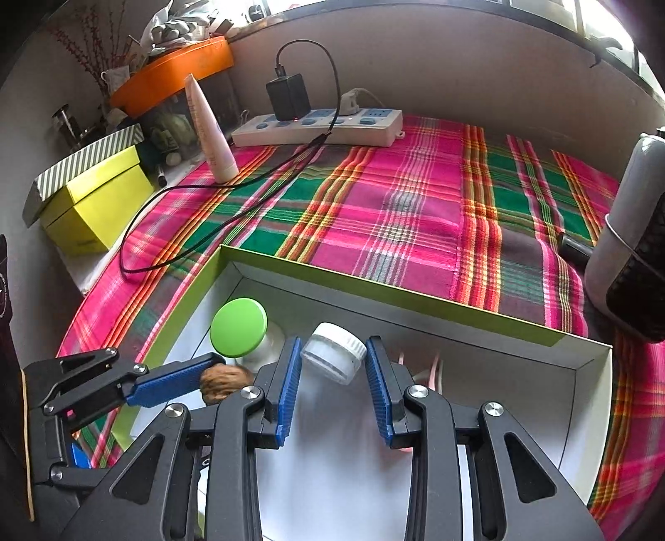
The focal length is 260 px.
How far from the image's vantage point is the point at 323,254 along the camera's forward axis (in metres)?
0.179

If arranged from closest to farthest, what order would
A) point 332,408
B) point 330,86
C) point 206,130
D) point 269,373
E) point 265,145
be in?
point 269,373
point 332,408
point 206,130
point 265,145
point 330,86

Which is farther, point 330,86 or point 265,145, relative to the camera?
point 330,86

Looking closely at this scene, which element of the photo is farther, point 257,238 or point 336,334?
point 257,238

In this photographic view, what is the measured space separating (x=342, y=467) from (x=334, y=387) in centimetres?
4.3

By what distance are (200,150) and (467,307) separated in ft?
1.641

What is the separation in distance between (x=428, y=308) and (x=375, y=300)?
0.089 ft

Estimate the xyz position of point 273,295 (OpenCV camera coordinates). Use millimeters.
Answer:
(-38, 11, 165)

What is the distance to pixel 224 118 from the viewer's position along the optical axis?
16.50 inches

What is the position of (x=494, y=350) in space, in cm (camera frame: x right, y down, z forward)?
(8.7, 3.8, 11.2)

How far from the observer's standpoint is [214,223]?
0.234 meters

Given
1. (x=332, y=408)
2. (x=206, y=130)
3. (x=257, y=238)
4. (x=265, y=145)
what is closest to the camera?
(x=332, y=408)

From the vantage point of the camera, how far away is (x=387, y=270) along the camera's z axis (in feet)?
0.531

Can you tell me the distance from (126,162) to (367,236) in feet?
1.301

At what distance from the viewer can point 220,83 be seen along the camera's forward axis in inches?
14.38

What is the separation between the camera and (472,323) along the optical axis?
105 millimetres

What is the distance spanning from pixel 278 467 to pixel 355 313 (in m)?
0.097

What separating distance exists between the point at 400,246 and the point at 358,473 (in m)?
0.142

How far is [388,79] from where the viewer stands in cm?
31.7

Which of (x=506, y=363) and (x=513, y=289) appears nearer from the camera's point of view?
(x=506, y=363)

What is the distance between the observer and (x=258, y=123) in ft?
1.107

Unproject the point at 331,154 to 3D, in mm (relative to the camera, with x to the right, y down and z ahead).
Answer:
(1, -141, 268)

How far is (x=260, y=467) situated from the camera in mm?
104
